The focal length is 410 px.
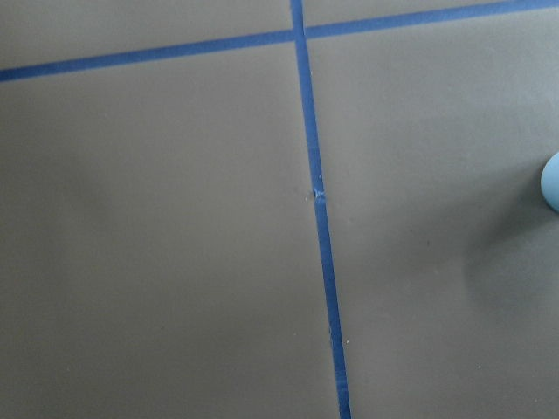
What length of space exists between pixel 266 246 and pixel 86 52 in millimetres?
222

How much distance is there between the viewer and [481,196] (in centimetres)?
34.6

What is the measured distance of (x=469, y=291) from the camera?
1.158 feet

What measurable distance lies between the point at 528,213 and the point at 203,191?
279 millimetres

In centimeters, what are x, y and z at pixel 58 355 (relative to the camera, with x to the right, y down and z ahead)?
(-19.6, 12.8, 36.0)

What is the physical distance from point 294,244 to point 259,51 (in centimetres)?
16.5

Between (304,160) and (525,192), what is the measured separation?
190mm

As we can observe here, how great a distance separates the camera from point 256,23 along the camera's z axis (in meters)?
0.34

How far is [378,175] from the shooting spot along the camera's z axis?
0.35 m

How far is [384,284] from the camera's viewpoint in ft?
1.16

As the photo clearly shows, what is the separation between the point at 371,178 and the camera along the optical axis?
346 mm

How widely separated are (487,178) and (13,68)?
41.2 cm

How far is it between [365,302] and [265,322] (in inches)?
3.52

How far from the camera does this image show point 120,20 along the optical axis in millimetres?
337

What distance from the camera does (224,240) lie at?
1.152ft

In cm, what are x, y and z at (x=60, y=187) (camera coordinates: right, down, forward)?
(-18.8, -2.1, 34.8)

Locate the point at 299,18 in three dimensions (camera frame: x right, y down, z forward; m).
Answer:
(0.016, -0.160, 0.336)

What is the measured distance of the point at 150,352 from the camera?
0.36 meters
